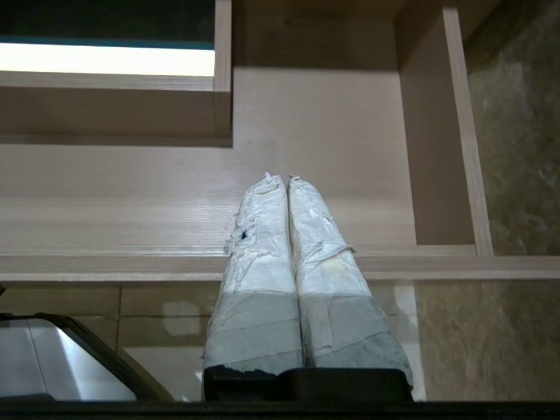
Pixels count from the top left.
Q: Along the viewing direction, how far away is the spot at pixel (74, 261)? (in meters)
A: 0.272 m
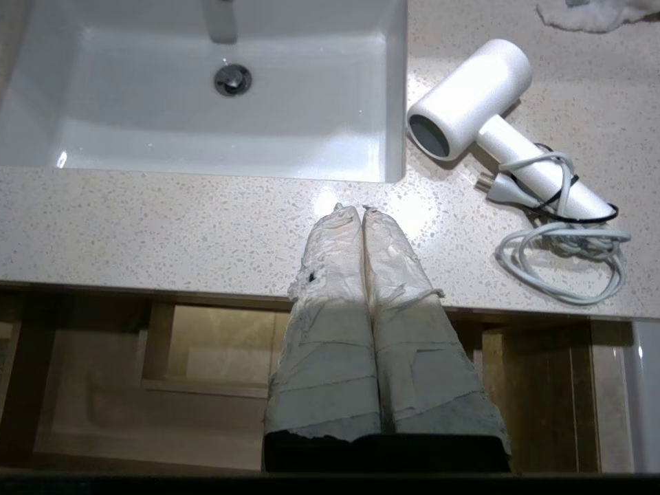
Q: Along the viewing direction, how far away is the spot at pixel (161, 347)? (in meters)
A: 0.968 m
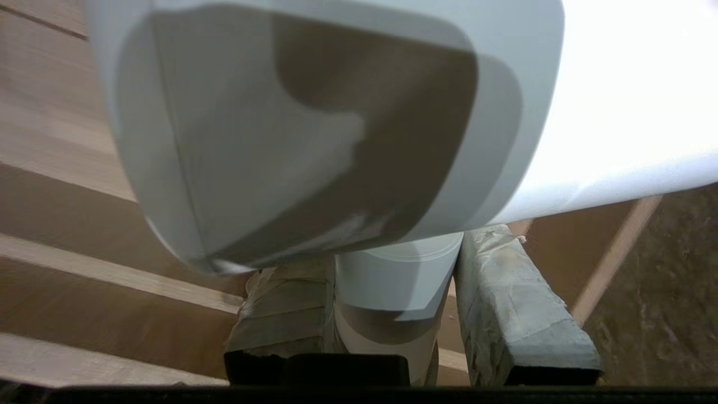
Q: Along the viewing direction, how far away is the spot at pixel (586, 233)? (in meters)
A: 0.335 m
